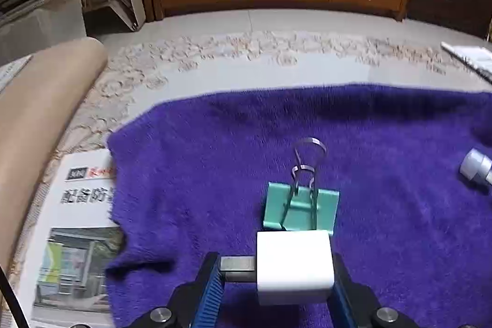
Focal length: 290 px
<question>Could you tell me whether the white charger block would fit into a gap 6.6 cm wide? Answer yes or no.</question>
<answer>Yes.</answer>
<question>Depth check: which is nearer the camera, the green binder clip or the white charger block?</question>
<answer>white charger block</answer>
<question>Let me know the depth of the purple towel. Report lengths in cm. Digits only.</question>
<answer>16.9</answer>
